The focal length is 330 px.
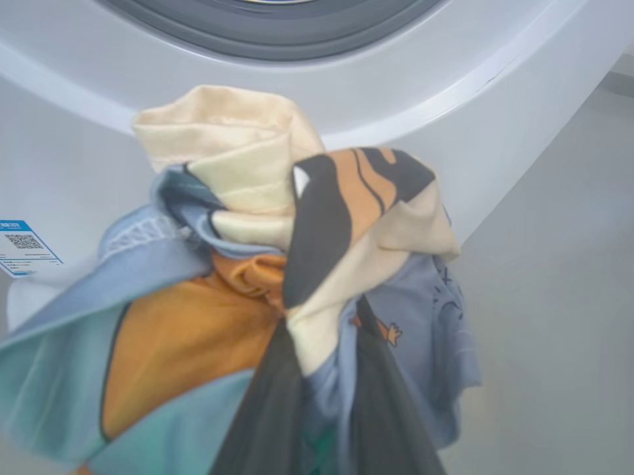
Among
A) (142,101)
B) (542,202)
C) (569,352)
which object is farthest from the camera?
(542,202)

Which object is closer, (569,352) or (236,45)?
(236,45)

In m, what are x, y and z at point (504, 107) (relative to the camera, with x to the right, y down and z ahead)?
(0.155, -0.108, 0.261)

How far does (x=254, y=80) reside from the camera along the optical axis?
23.7 cm

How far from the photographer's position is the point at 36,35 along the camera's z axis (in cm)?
18.9

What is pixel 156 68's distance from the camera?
219 mm

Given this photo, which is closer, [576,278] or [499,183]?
[499,183]

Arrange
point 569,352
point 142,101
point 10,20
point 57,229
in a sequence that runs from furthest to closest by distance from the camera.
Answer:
point 569,352 → point 57,229 → point 142,101 → point 10,20

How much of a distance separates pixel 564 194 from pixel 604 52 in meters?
0.550

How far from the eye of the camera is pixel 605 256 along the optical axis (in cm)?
58.6

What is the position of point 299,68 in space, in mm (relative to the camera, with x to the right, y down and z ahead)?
(-13, -123, 234)

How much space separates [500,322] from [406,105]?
367 mm

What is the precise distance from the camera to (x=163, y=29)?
20.0 cm

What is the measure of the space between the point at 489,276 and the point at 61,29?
0.567 metres

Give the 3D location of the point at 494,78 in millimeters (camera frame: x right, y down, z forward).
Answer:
(135, -123, 239)

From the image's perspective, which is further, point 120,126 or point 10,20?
point 120,126

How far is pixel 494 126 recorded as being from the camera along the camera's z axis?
277mm

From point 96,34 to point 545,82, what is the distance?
1.047ft

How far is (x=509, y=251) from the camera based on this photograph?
55.2 cm

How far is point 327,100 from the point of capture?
25.6 centimetres

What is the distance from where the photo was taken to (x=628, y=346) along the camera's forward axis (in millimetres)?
480

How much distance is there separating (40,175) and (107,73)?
11.0 cm

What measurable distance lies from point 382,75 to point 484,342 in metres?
0.384
